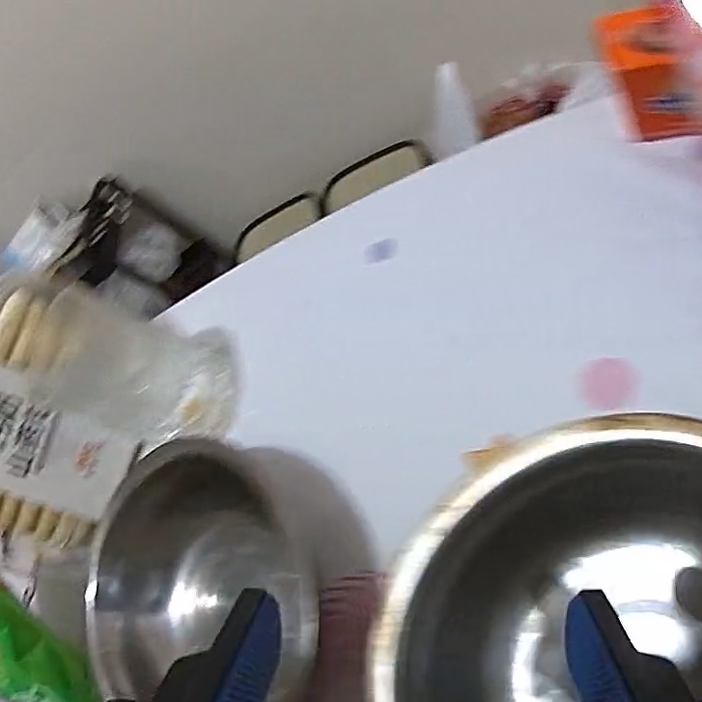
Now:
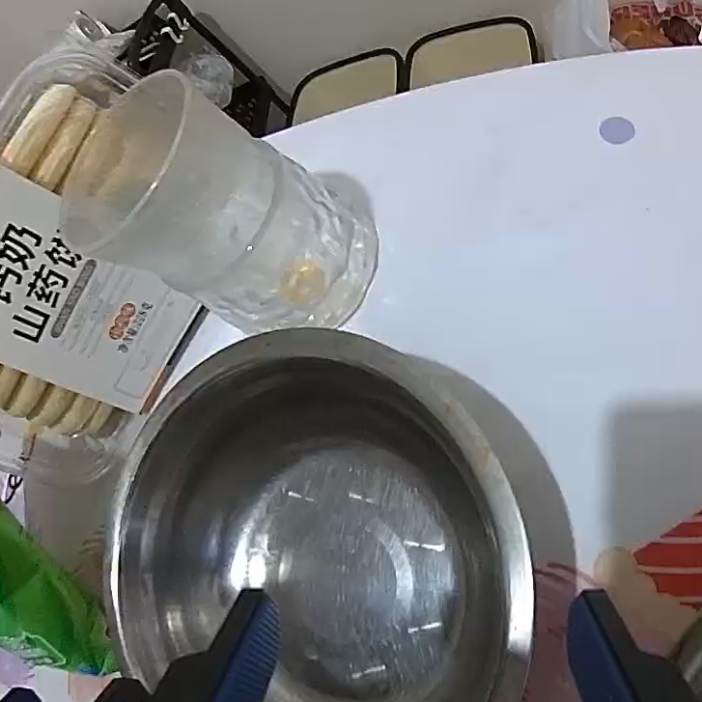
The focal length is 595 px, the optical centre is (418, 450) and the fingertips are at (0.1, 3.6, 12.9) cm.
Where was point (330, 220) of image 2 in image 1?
[201, 363]
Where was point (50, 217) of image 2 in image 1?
[24, 387]
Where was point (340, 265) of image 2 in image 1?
[210, 392]
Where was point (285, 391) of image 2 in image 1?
[185, 484]
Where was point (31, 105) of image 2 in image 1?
[0, 309]
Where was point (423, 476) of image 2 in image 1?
[272, 527]
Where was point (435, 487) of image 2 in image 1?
[278, 536]
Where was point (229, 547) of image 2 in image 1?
[168, 602]
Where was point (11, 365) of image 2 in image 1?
[11, 495]
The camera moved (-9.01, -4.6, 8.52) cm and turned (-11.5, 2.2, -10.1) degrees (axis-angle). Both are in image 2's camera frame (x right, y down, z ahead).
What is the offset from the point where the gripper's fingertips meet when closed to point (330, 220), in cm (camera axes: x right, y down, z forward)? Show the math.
Match in image 1: (201, 363)
Lens distortion: too large to triangulate
Depth by eye: about 22.5 cm
Right of the camera: about -3.5 cm
Down from the camera: about -9.3 cm
Offset = (right, down, depth) - fingertips = (-3.5, -9.3, 22.5) - (0.1, 3.6, 12.9) = (-3.6, -12.9, 9.6) cm
Between the fingers? no
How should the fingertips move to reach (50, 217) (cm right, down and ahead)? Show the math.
Match in image 1: (24, 387)
Lens distortion: too large to triangulate
Depth by eye: about 21.3 cm
Right of the camera: about -16.4 cm
Down from the camera: about -10.4 cm
Offset = (right, down, depth) - fingertips = (-16.4, -10.4, 21.3) - (0.1, 3.6, 12.9) = (-16.5, -14.0, 8.4) cm
Between the fingers? no
